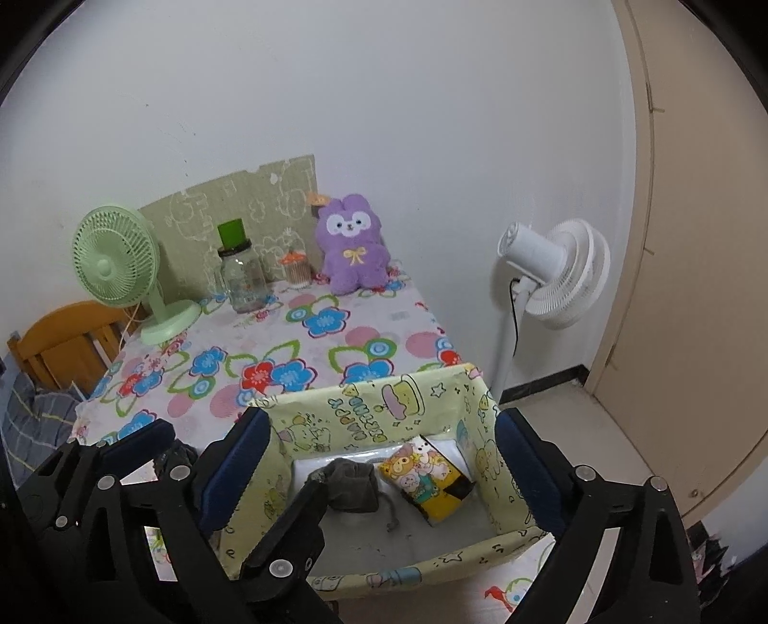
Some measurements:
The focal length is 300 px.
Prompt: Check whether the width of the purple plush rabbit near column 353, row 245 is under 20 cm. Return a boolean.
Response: true

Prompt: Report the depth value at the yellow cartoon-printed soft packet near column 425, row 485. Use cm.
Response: approx. 21.4 cm

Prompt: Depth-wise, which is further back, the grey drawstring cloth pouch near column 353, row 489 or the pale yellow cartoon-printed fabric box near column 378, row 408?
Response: the pale yellow cartoon-printed fabric box

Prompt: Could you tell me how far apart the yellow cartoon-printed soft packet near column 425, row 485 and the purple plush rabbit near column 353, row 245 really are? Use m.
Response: approx. 0.461 m

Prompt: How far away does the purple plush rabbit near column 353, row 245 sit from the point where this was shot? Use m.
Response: approx. 0.560 m

